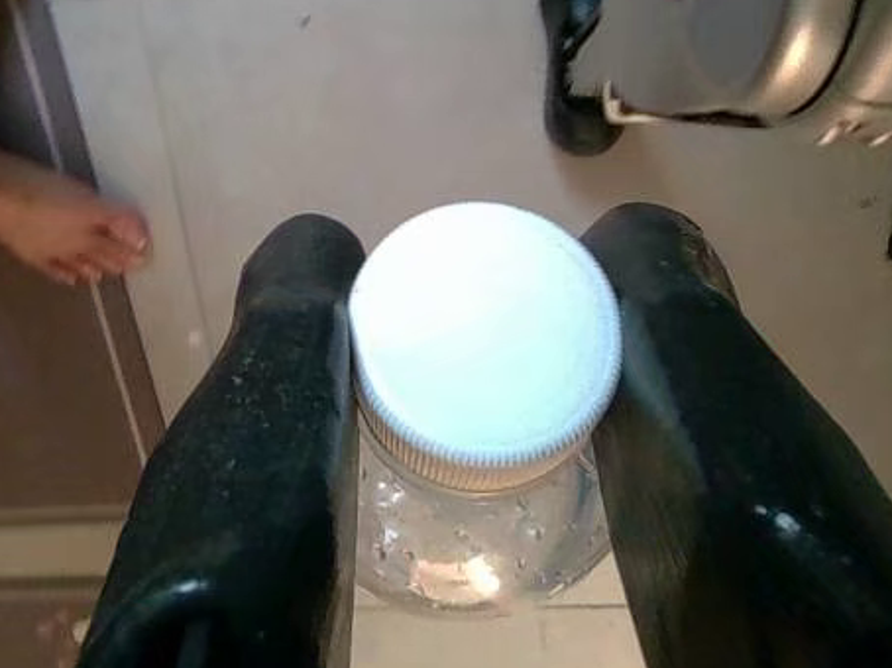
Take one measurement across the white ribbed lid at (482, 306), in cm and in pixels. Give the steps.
Actual span ≈ 3.0 cm
Opposite edges: (472, 202), (502, 487)
Span in pixels = √((502 - 472)² + (487 - 202)²) = 287 px
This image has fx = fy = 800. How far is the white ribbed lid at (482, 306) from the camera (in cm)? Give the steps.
Depth = focal length × actual span / span in pixels = 800 × 3.0 / 287 = 8.4 cm
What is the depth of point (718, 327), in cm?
7.1
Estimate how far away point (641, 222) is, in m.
0.094
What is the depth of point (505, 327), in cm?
7.7
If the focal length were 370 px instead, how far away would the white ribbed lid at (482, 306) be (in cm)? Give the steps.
Depth = focal length × actual span / span in pixels = 370 × 3.0 / 287 = 3.9 cm
